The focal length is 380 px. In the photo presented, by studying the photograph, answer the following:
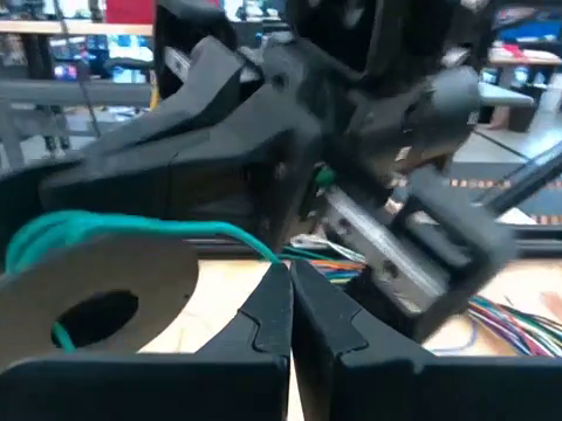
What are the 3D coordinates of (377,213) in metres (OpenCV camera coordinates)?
(0.033, 0.001, 0.132)

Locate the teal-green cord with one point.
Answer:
(112, 228)

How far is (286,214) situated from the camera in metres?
0.135

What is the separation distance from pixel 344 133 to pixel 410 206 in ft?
0.131

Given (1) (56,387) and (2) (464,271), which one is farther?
(2) (464,271)

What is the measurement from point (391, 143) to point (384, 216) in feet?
0.180

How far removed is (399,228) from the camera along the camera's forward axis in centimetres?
12.5

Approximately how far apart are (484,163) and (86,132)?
2.888m

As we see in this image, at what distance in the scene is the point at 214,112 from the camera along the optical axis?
0.455ft

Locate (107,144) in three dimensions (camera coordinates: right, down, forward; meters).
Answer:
(-0.055, -0.021, 0.117)

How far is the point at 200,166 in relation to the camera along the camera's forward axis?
0.398ft

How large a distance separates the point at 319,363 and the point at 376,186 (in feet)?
0.256

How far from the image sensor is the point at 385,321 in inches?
5.22

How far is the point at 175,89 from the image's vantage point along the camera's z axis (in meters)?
0.204

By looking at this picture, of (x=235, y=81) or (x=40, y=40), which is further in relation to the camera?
(x=40, y=40)

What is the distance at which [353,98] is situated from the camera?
0.145 meters

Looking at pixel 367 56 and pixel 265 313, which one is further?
pixel 367 56

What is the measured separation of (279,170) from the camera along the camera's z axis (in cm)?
13.0
